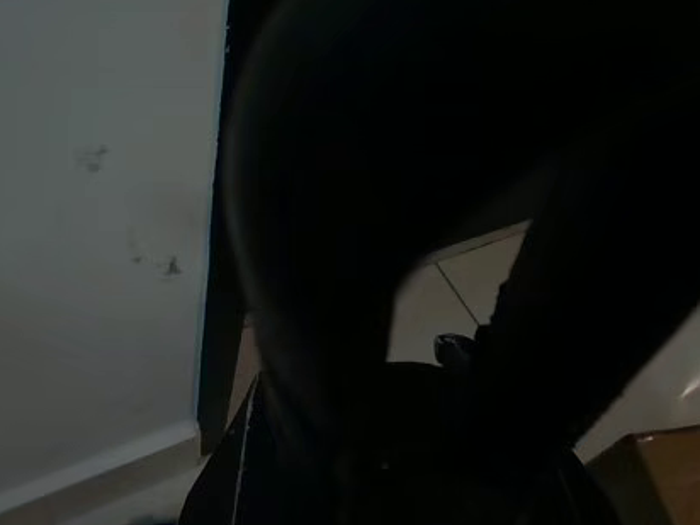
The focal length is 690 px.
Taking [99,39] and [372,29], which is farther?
[99,39]

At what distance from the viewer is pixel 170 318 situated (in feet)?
1.638

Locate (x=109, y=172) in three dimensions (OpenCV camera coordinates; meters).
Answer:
(-0.121, -0.045, 0.339)

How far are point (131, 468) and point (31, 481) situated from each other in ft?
0.313

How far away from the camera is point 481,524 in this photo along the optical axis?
0.070 metres

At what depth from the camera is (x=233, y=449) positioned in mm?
80

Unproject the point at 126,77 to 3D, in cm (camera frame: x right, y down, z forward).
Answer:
(-9.8, -8.1, 29.4)

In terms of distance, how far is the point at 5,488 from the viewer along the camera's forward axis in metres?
0.621

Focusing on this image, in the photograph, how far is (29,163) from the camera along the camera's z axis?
1.013ft

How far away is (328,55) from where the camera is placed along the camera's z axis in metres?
0.063

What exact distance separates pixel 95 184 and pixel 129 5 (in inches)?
4.22

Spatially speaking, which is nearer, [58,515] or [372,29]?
[372,29]

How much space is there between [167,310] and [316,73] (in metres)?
0.445

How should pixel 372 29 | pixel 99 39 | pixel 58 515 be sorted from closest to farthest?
pixel 372 29
pixel 99 39
pixel 58 515

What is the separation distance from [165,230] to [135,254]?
0.082ft

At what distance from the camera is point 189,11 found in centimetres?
28.1

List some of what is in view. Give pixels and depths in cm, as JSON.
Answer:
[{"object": "dark handle", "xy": [452, 524], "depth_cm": 6.9}]

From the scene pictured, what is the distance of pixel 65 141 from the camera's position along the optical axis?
0.308 m
